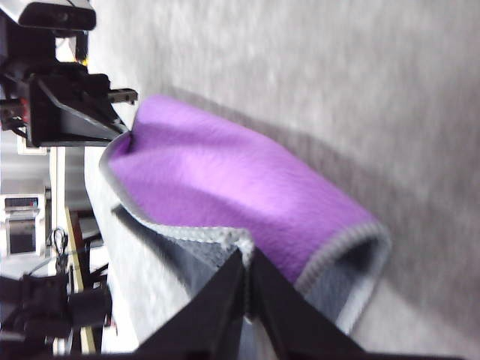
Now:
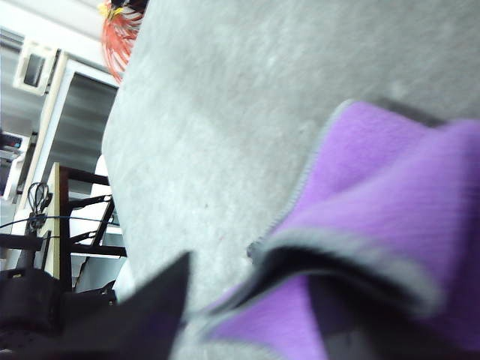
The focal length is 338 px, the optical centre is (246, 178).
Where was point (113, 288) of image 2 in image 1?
[106, 282]
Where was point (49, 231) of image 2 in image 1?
[71, 265]
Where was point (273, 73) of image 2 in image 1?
[140, 102]
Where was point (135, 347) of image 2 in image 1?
on the gripper
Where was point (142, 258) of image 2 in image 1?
[113, 252]
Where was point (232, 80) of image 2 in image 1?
[128, 110]
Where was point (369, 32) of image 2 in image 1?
[162, 69]
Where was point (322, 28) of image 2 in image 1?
[150, 69]
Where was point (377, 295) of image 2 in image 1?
on the gripper
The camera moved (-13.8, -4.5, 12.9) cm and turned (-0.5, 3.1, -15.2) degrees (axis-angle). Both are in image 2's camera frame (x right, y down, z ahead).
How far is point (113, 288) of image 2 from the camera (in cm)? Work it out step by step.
Same point in image 1: (106, 282)
Lens distortion: small
With the camera's turn undone = (106, 282) rotated by (0.5, -3.1, 15.2) degrees = (62, 238)
Shift in x = 62 − 113 = -51 px
Pixels from centre = 62 − 246 = -184 px
Depth = (focal length × move right − pixels from centre × move ahead) / shift = (338 × (-13.8) − (-184) × 12.9) / (-51) = (-4664.4 − (-2373.6)) / (-51) = -2290.8 / (-51) = 44.9 cm
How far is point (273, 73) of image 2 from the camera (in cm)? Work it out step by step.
Same point in image 1: (140, 102)
Lens distortion: small
With the camera's turn undone = (140, 102) rotated by (0.5, -3.1, 15.2) degrees = (144, 70)
Shift in x = 144 − 273 = -129 px
Pixels from centre = 144 − 246 = -102 px
Depth = (focal length × move right − pixels from centre × move ahead) / shift = (338 × (-13.8) − (-102) × 12.9) / (-129) = (-4664.4 − (-1315.8)) / (-129) = -3348.6 / (-129) = 26.0 cm
